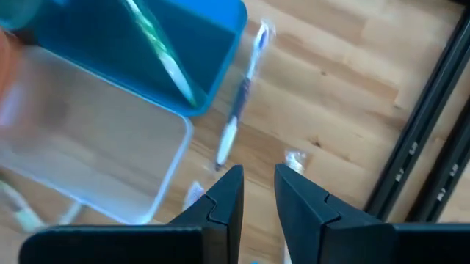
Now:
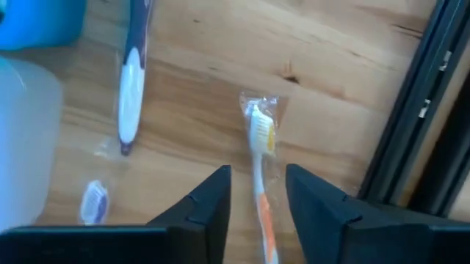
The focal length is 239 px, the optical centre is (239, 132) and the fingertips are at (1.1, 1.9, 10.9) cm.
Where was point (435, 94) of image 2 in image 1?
[406, 168]
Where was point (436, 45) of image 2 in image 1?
[408, 137]
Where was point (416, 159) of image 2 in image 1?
[394, 208]
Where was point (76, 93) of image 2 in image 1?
[200, 134]
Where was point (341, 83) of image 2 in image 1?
[347, 151]
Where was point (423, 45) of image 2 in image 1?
[401, 137]
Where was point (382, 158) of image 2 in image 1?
[371, 203]
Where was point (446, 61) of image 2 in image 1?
[414, 148]
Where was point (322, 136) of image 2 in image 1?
[332, 181]
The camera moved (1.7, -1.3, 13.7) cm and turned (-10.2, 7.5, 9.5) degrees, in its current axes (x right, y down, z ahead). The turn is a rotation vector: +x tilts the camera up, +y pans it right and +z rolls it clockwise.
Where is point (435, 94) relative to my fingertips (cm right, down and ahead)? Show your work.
Match in image 1: (406, 168)
Lens distortion: small
Corrected for the turn = (406, 168) rotated by (10.2, -7.5, -9.5) degrees = (363, 101)
Shift in x = 363 - 435 = -72 px
Pixels from centre = 363 - 239 = 124 px
Depth = (focal length * move right - pixels from centre * move ahead) / shift = (239 * 1.7 - 124 * 13.7) / (-72) = (406.3 - 1698.8) / (-72) = -1292.5 / (-72) = 18.0 cm
Right of the camera = (x - centre x) * depth / focal length = (435 - 239) * 18.0 / 239 = 14.8 cm
Down from the camera = (y - centre y) * depth / focal length = (94 - 132) * 18.0 / 239 = -2.9 cm
Offset = (right, down, depth) - fingertips = (14.8, -2.9, 18.0) - (1.1, 1.9, 10.9) = (13.7, -4.8, 7.1) cm
Would the fingertips close on that exact spot? no
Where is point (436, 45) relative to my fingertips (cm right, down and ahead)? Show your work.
Match in image 1: (408, 137)
Lens distortion: small
Corrected for the turn = (408, 137) rotated by (10.2, -7.5, -9.5) degrees = (363, 71)
Shift in x = 363 - 436 = -73 px
Pixels from centre = 363 - 239 = 124 px
Depth = (focal length * move right - pixels from centre * move ahead) / shift = (239 * 1.7 - 124 * 13.7) / (-73) = (406.3 - 1698.8) / (-73) = -1292.5 / (-73) = 17.7 cm
Right of the camera ≈ 14.7 cm
Down from the camera ≈ -6.6 cm
Offset = (right, down, depth) - fingertips = (14.7, -6.6, 17.7) - (1.1, 1.9, 10.9) = (13.6, -8.5, 6.8) cm
Would the fingertips close on that exact spot? no
